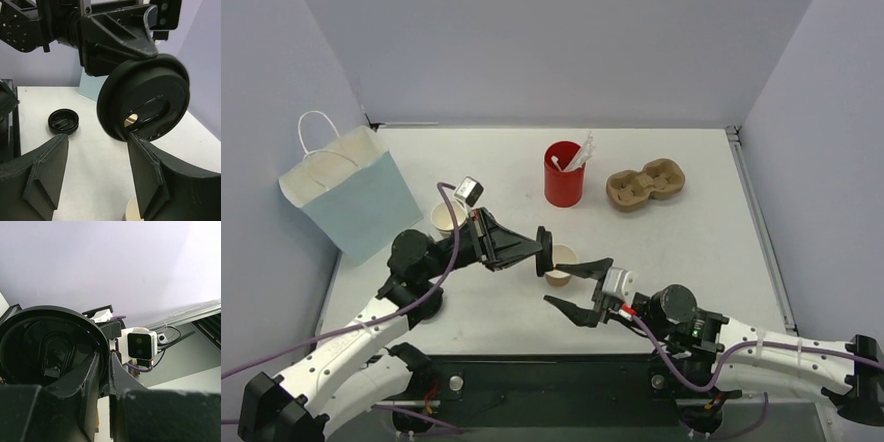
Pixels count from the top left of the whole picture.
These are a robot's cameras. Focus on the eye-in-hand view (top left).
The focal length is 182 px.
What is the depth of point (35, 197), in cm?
8.7
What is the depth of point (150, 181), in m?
0.094
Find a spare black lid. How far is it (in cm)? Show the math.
Location: (63, 121)
Opposite edges: (48, 120), (78, 122)
Span in the image = √((78 - 48)² + (122 - 120)²) = 30 px
Actual span ≈ 8.6 cm
Distance = focal length × actual span / span in the image = 182 × 8.6 / 30 = 52.2 cm
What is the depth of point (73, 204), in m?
0.379
